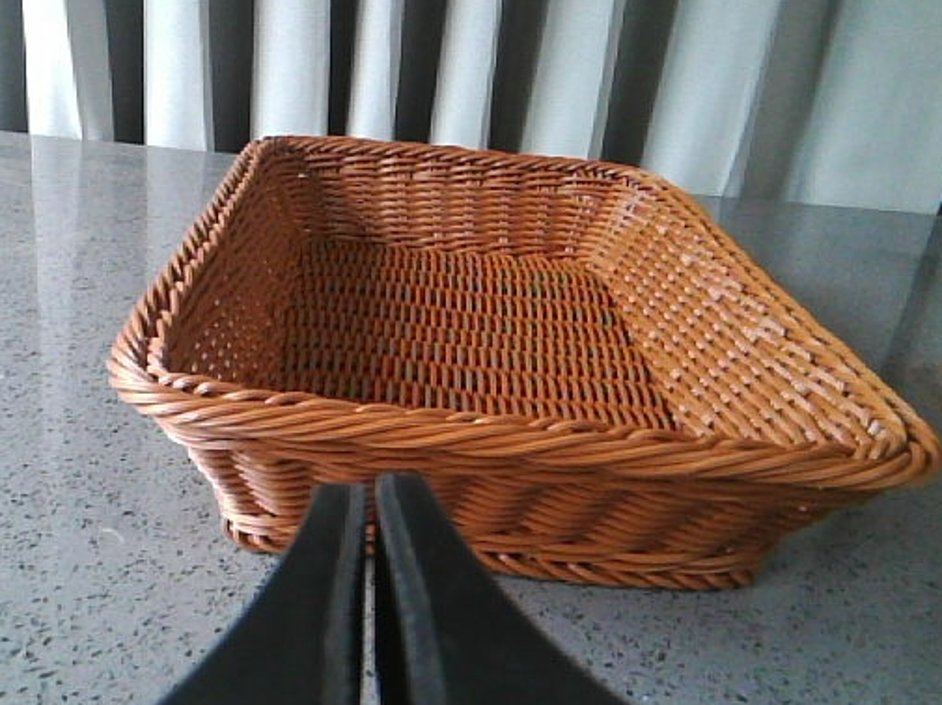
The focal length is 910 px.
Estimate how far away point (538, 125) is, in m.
0.775
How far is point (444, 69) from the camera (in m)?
0.756
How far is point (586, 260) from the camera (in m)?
0.541
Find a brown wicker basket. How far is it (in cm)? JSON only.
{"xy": [528, 331], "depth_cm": 45.3}
